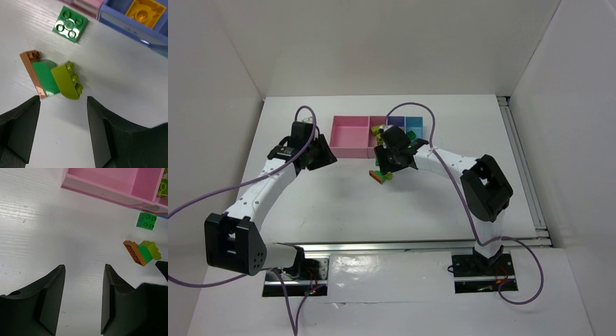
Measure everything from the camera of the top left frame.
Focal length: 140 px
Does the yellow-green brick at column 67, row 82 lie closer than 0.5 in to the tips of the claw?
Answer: nope
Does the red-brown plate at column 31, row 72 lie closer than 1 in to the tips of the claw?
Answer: nope
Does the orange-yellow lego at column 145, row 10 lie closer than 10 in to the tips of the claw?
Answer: yep
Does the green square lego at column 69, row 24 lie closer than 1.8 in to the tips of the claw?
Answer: nope
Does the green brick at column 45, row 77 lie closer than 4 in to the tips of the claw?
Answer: yep
